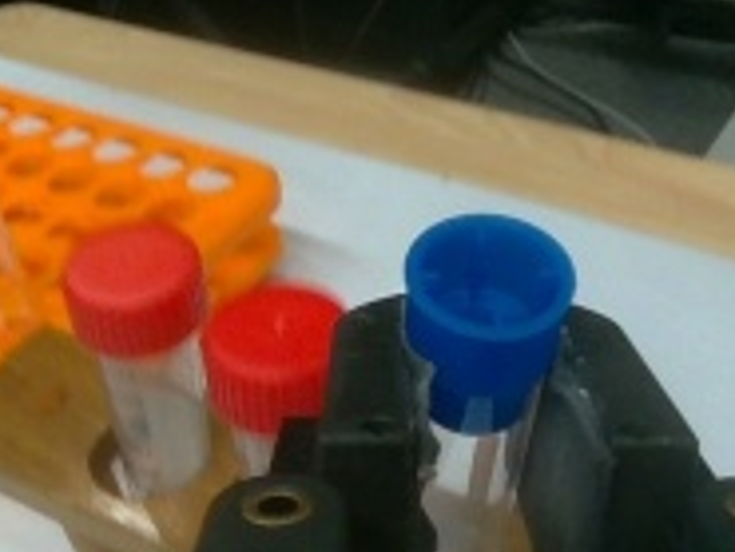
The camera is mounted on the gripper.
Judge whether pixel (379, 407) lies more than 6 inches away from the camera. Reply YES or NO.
NO.

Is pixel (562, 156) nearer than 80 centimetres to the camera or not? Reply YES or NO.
YES.

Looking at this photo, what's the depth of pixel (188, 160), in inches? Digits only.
12.3

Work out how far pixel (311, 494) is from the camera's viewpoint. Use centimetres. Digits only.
6.4

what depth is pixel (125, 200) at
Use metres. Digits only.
0.304

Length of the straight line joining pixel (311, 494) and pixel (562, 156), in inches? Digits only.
15.1

